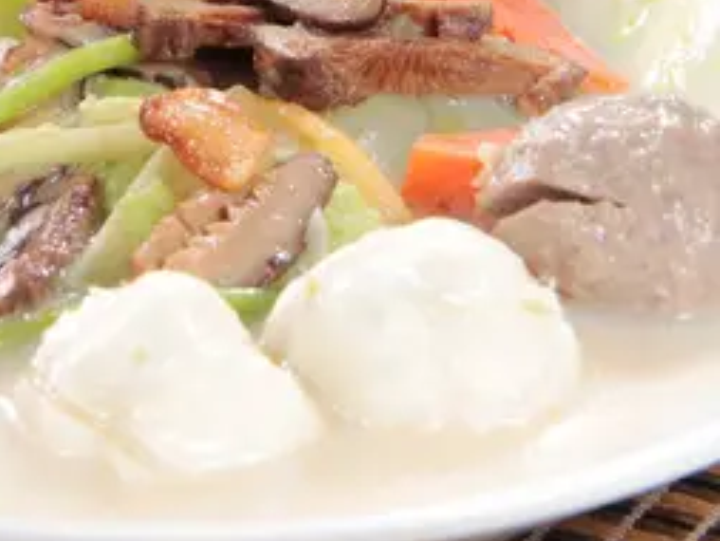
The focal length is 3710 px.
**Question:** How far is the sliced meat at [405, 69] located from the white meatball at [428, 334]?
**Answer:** roughly 2.6 in

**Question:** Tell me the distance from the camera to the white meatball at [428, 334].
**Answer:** roughly 16.6 in

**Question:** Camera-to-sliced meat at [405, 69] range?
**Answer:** roughly 19.0 in

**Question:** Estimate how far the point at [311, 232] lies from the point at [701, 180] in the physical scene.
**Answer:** roughly 1.9 in

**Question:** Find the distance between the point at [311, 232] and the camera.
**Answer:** roughly 17.7 in

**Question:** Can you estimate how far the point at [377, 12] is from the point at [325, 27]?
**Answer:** roughly 0.3 in

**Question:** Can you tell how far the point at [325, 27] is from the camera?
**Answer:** roughly 19.1 in

